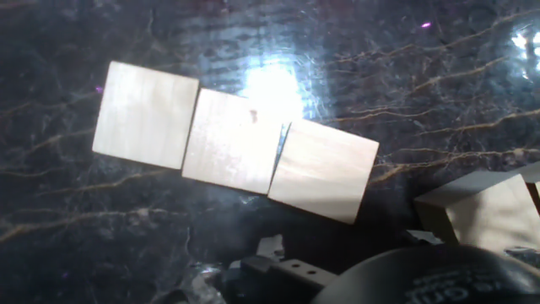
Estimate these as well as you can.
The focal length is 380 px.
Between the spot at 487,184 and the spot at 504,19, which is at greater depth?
the spot at 504,19
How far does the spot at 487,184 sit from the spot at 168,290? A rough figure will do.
211 mm
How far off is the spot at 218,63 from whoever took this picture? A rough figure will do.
257 mm
